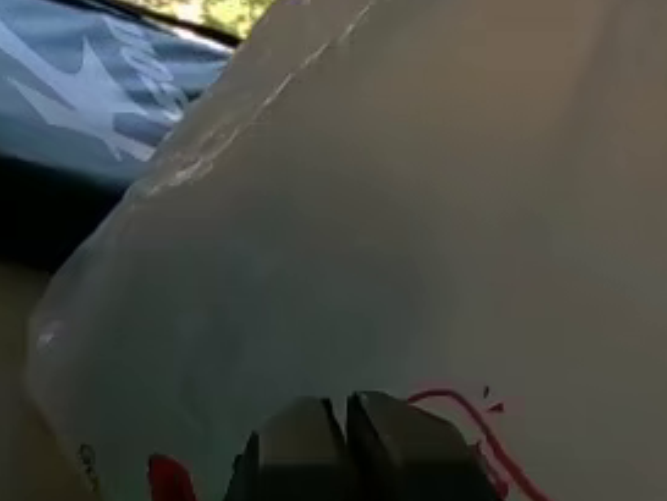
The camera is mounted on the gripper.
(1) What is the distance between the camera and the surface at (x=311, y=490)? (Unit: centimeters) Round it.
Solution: 7 cm
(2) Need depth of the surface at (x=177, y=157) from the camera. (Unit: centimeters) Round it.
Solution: 22 cm
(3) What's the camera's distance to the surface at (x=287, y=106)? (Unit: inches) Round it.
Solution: 8 in
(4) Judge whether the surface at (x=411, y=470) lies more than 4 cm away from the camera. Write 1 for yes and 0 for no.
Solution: 1
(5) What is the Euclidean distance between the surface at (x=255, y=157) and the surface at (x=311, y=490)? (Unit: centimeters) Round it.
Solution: 13 cm
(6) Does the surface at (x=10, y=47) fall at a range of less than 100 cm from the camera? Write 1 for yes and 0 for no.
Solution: 1
